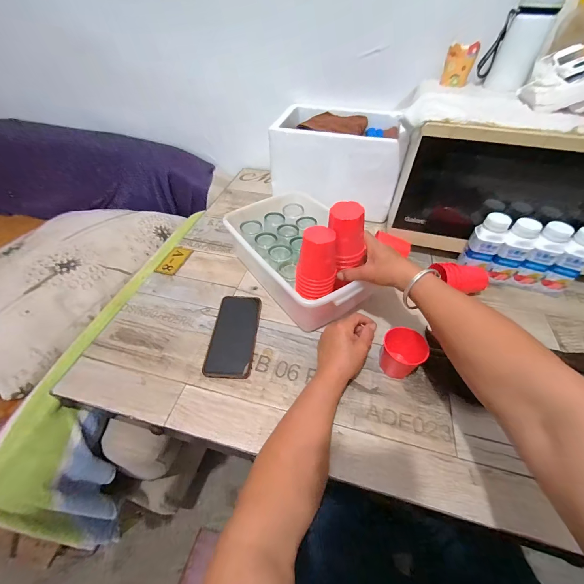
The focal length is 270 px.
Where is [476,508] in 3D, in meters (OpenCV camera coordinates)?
(0.222, 0.261, 0.328)

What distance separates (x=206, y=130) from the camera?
0.915m

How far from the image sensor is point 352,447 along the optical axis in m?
0.376

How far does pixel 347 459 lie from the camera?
366mm

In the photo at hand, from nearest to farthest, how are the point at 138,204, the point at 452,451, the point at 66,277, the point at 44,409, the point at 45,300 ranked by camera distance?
the point at 452,451 → the point at 44,409 → the point at 45,300 → the point at 66,277 → the point at 138,204

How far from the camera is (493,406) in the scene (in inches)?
11.15

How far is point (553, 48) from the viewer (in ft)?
1.799

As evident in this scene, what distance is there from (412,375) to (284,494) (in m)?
0.266

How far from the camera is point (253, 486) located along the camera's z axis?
29.4cm

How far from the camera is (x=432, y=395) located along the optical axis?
1.378 ft

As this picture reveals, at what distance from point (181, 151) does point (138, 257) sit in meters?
0.422

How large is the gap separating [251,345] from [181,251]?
0.319 m

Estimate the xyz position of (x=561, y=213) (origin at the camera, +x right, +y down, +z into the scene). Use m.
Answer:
(0.510, -0.148, 0.515)

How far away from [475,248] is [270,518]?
563 millimetres

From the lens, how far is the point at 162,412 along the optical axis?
400 mm

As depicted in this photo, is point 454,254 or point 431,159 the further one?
point 454,254

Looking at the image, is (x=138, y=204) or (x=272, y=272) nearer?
(x=272, y=272)

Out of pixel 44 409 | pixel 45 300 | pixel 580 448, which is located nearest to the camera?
pixel 580 448

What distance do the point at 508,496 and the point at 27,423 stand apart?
0.679m

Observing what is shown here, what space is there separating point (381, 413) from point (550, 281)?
1.476 feet

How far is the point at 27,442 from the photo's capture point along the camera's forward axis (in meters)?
0.410

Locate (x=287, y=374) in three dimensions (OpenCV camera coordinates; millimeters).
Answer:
(-8, 134, 444)
